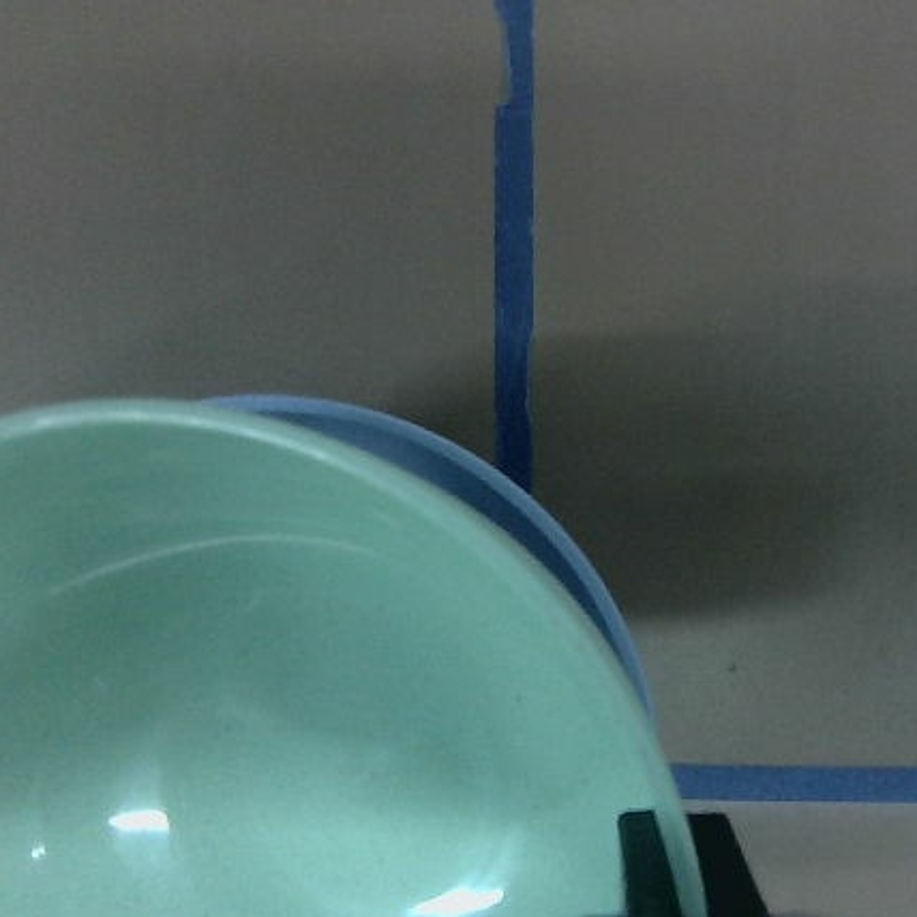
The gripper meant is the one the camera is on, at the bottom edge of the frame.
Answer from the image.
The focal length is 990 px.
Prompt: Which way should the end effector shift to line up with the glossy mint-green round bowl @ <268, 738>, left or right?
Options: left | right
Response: left

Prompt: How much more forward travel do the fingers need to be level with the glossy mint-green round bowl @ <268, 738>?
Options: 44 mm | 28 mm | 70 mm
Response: 44 mm

